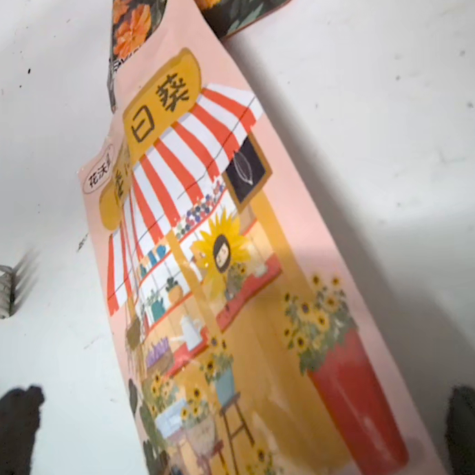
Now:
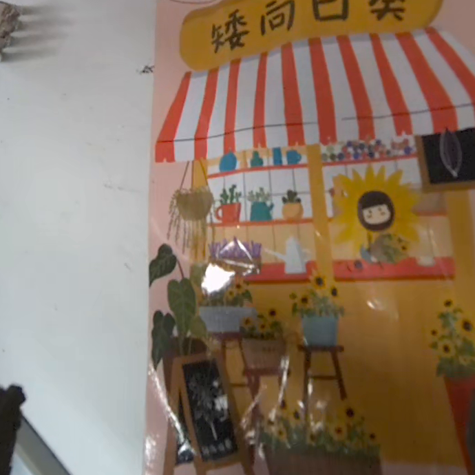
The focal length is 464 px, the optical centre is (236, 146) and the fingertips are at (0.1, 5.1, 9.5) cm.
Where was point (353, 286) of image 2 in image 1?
[231, 329]
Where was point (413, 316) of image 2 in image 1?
[267, 327]
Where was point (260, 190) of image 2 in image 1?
[152, 292]
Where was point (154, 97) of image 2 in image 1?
[98, 267]
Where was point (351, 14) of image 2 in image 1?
[156, 121]
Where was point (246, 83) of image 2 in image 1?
[128, 218]
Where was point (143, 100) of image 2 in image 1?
[94, 277]
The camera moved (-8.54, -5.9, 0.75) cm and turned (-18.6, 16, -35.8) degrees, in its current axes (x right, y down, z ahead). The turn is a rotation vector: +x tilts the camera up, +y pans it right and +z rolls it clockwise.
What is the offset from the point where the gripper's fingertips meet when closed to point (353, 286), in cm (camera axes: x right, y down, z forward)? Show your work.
In image 1: (231, 329)
Lens distortion: small
Without the rotation = (231, 329) rotated by (18.6, -16, 35.8) degrees = (46, 108)
Disparity in x = 46 - 353 = -307 px
Pixels from centre = 46 - 236 = -190 px
Depth = (focal length * move right - pixels from centre * move ahead) / disparity = (464 * (-8.54) - (-190) * 0.75) / (-307) = (-3962.56 - (-142.5)) / (-307) = -3820.06 / (-307) = 12.4 cm
Right of the camera ≈ 3.1 cm
Down from the camera ≈ 3.5 cm
Offset = (right, down, depth) - fingertips = (3.1, 3.5, 12.4) - (0.1, 5.1, 9.5) = (3.0, -1.6, 2.9) cm
Would the fingertips close on that exact spot? no
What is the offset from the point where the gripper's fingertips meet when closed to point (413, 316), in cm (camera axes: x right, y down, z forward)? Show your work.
In image 1: (267, 327)
Lens distortion: small
Without the rotation = (267, 327) rotated by (18.6, -16, 35.8) degrees = (80, 126)
Disparity in x = 80 - 413 = -333 px
Pixels from centre = 80 - 236 = -156 px
Depth = (focal length * move right - pixels from centre * move ahead) / disparity = (464 * (-8.54) - (-156) * 0.75) / (-333) = (-3962.56 - (-117)) / (-333) = -3845.56 / (-333) = 11.5 cm
Right of the camera ≈ 4.4 cm
Down from the camera ≈ 3.9 cm
Offset = (right, down, depth) - fingertips = (4.4, 3.9, 11.5) - (0.1, 5.1, 9.5) = (4.3, -1.2, 2.0) cm
Would the fingertips close on that exact spot? no
